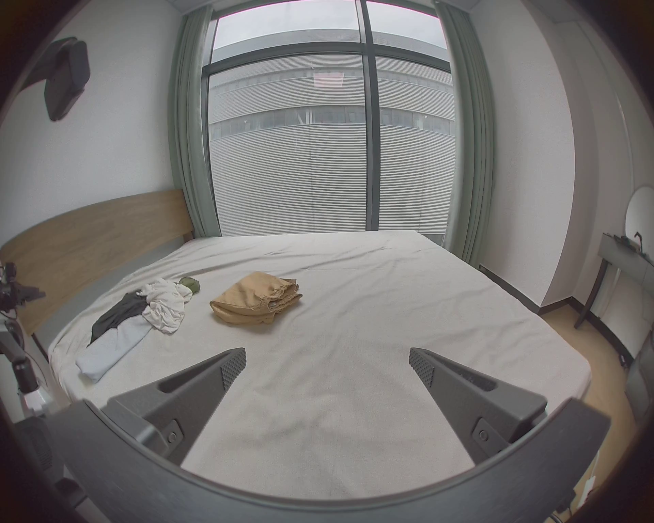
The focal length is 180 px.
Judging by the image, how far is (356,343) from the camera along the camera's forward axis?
0.40 metres

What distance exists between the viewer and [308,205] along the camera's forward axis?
1442 mm

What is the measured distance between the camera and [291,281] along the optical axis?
656 mm

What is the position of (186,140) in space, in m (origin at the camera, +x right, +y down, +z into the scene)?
(-1.128, -0.981, 1.000)

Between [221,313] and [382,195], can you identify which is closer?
[221,313]

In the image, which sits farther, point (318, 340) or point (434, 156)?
point (434, 156)

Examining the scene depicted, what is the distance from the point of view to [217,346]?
0.39 metres

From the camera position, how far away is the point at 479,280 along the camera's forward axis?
62.3cm

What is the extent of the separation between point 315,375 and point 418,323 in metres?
0.31

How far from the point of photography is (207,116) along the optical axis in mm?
1090

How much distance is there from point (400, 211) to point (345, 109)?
0.96 meters

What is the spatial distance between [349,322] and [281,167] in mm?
1340

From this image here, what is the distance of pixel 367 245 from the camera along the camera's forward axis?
1.06 metres

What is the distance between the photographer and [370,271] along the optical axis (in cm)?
74.7

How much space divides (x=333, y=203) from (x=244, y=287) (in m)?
1.12

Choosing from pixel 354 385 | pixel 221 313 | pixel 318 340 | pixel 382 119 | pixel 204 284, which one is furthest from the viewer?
pixel 382 119

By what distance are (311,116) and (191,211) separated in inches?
50.38

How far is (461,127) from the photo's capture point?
970 millimetres

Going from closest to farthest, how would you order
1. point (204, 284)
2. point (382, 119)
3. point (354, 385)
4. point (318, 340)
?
point (354, 385), point (318, 340), point (204, 284), point (382, 119)

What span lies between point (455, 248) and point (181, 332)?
1.88 meters

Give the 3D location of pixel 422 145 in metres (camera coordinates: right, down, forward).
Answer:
(0.780, -0.946, 1.156)

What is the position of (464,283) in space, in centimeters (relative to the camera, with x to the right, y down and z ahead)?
(57.1, 8.7, 61.3)
